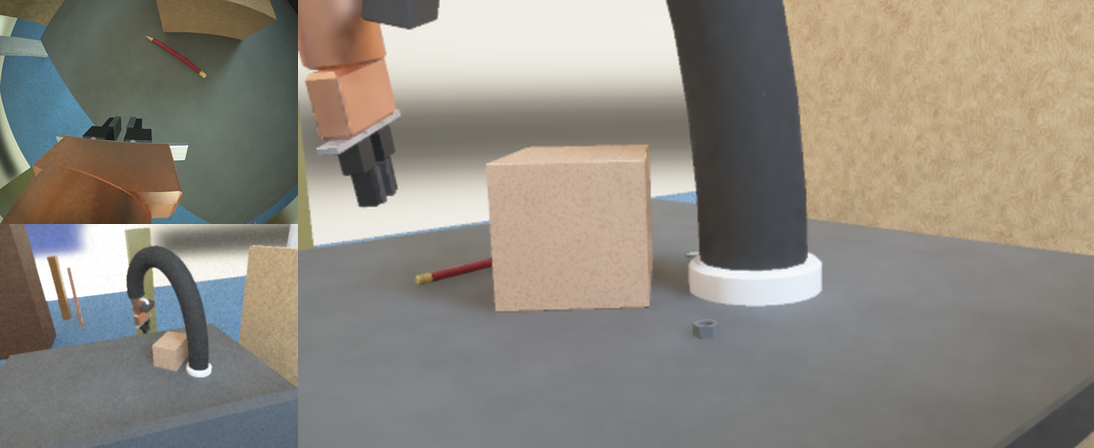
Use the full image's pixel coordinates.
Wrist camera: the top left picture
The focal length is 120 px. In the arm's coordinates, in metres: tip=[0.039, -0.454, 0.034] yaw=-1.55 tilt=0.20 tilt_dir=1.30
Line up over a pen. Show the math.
Pen: at (178, 56)
Going straight down, the gripper lands at: (136, 114)
Offset right in the image ≈ 0.063 m
Offset up in the image ≈ 0.095 m
Image right, in the arm's axes = (cos(yaw), sin(yaw)) = (cos(-1.55), sin(-1.55)) = (0.021, -1.000)
Image up, in the arm's axes = (-sin(yaw), cos(yaw)) = (1.000, 0.021)
Move = offset right * image right + offset up * image up = 0.063 * (0.021, -1.000) + 0.095 * (1.000, 0.021) = (0.096, -0.061) m
New position = tip + move = (0.039, -0.454) + (0.096, -0.061) = (0.135, -0.515) m
Distance to move = sqrt(0.096^2 + (-0.061)^2) = 0.114 m
Already lined up (within 0.02 m)? 0.114 >= 0.02, so no
